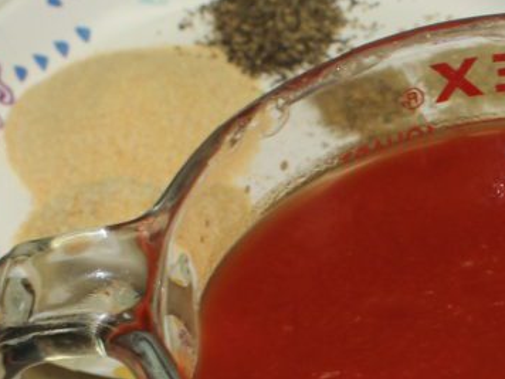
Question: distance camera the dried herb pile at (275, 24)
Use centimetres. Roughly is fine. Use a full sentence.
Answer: In this image, the depth of the dried herb pile at (275, 24) is roughly 74 centimeters.

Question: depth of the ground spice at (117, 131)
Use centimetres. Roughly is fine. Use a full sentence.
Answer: From the viewpoint of this photo, the ground spice at (117, 131) is 70 centimeters away.

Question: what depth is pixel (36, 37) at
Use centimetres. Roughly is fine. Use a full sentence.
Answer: Looking through the camera, pixel (36, 37) is about 72 centimeters away.

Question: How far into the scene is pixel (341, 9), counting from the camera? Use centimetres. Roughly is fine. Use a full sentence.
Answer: Relative to the camera, pixel (341, 9) sits at a depth of 75 centimeters.

